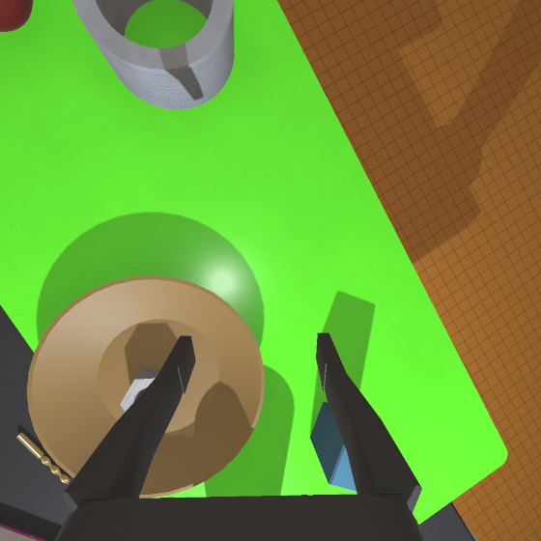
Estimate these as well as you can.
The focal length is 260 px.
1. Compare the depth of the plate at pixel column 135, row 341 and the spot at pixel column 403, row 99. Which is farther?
spot at pixel column 403, row 99
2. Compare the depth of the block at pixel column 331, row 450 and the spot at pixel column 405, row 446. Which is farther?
spot at pixel column 405, row 446
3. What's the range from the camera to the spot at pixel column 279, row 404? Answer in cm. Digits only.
24.5
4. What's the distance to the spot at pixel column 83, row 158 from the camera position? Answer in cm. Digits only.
21.6
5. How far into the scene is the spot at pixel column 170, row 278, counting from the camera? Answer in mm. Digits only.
204
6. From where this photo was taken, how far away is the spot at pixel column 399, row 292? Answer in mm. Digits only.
255
